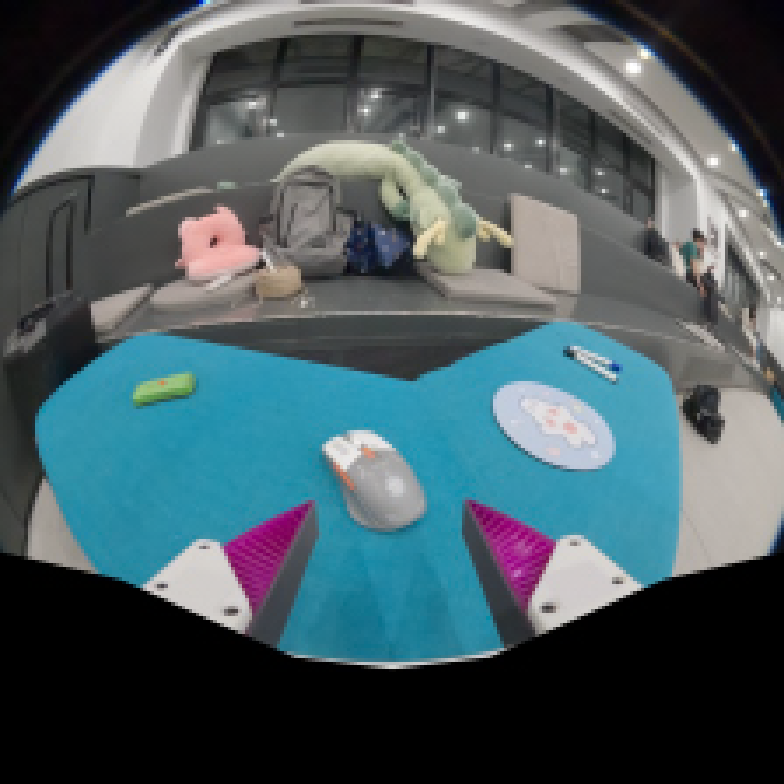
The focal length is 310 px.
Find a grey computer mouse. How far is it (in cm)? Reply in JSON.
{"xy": [379, 488], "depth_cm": 24.7}
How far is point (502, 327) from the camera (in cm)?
84.6
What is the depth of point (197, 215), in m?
0.900
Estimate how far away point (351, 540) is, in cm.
23.6
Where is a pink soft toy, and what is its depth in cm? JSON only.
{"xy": [215, 246], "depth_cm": 92.8}
